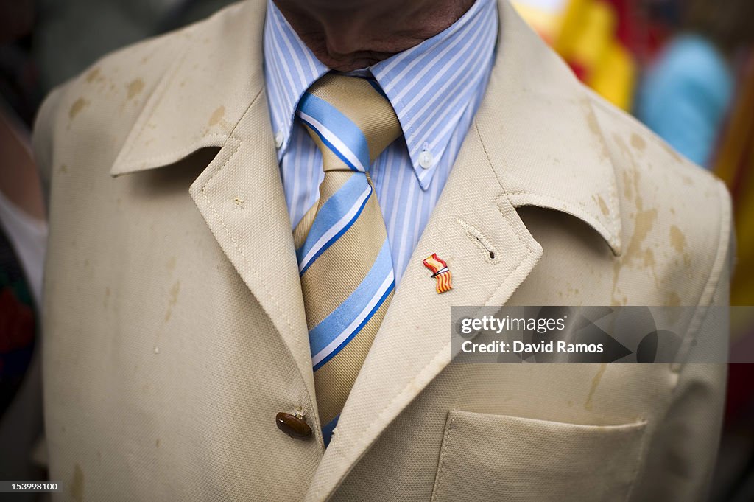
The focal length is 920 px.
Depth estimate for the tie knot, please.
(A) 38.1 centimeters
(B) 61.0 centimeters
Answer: B
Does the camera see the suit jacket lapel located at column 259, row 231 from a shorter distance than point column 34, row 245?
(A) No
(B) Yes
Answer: B
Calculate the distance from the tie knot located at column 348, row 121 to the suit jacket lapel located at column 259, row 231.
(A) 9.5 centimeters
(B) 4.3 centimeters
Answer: A
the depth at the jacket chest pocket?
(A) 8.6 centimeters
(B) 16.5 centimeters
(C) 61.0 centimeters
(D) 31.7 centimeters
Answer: C
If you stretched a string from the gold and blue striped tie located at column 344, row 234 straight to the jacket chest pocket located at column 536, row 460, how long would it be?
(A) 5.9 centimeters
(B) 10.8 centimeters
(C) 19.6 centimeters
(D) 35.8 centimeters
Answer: C
